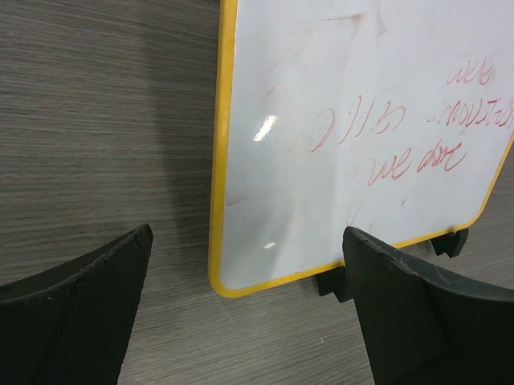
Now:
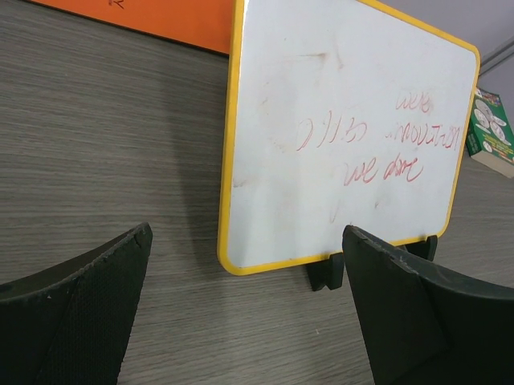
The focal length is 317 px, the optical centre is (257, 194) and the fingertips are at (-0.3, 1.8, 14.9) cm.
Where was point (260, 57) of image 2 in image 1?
[266, 28]
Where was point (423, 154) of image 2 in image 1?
[470, 137]
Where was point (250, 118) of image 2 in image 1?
[249, 117]
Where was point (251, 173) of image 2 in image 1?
[250, 186]
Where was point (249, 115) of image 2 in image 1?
[248, 114]
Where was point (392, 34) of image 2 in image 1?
out of view
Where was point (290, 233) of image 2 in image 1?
[297, 246]
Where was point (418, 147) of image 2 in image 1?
[465, 130]
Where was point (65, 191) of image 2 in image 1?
[21, 198]
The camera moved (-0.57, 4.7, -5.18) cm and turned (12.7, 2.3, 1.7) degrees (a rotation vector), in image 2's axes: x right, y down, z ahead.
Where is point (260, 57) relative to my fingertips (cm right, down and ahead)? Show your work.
Same point in image 1: (266, 28)
Lens distortion: small
Without the rotation = (266, 28) rotated by (-12.7, -2.3, -1.7) degrees = (249, 109)
Parallax in y = 109 − 57 = 52 px
Pixels from centre = 109 − 194 = -85 px
Depth = (focal length × move down − pixels from centre × move ahead) / parallax = (317 × 4.7 − (-85) × (-5.18)) / 52 = (1489.9 − 440.3) / 52 = 1049.6 / 52 = 20.2 cm
Right of the camera = (x − centre x) × depth / focal length = (260 − 257) × 20.2 / 317 = 0.2 cm
Down from the camera = (y − centre y) × depth / focal length = (57 − 194) × 20.2 / 317 = -8.7 cm
From the fingertips = (right, down, depth) − fingertips = (0.2, -8.7, 20.2) − (-0.3, 1.8, 14.9) = (0.5, -10.5, 5.3) cm
Between the fingers? no
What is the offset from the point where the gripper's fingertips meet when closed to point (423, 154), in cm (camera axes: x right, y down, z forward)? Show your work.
Same point in image 1: (470, 137)
Lens distortion: small
Without the rotation = (470, 137) rotated by (-12.7, -2.3, -1.7) degrees = (448, 203)
Parallax in y = 203 − 154 = 49 px
Pixels from centre = 203 − 194 = 9 px
Depth = (focal length × move down − pixels from centre × move ahead) / parallax = (317 × 4.7 − 9 × (-5.18)) / 49 = (1489.9 − (-46.62)) / 49 = 1536.52 / 49 = 31.4 cm
Right of the camera ≈ 16.6 cm
Down from the camera ≈ -4.0 cm
From the fingertips = (right, down, depth) − fingertips = (16.6, -4.0, 31.4) − (-0.3, 1.8, 14.9) = (16.9, -5.8, 16.5) cm
Between the fingers? no
